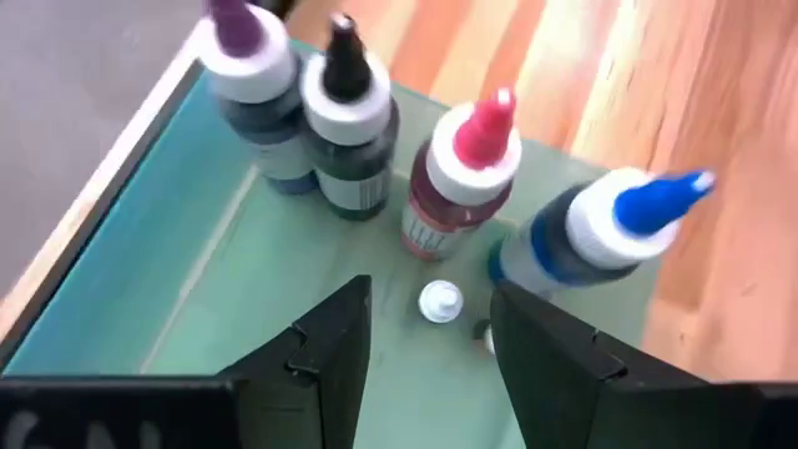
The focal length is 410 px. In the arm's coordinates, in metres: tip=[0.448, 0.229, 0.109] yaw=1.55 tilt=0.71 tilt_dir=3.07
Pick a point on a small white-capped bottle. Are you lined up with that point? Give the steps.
Small white-capped bottle: pixel (439, 301)
Spot straight below the gripper: (416, 334)
Offset right in the picture ≈ 0.007 m
Offset up in the picture ≈ 0.009 m
Picture right, in the arm's axes = (cos(yaw), sin(yaw)) = (cos(1.55), sin(1.55)) = (0.021, 1.000)
Picture up, in the arm's axes = (-sin(yaw), cos(yaw)) = (-1.000, 0.021)
Move = offset right * picture right + offset up * picture up = 0.007 * (0.021, 1.000) + 0.009 * (-1.000, 0.021) = (-0.009, 0.007) m
New position = tip + move = (0.448, 0.229) + (-0.009, 0.007) = (0.439, 0.236) m
Length of the move = sqrt((-0.009)^2 + 0.007^2) = 0.011 m
Lined up (within 0.02 m)? 0.011 < 0.02, so yes
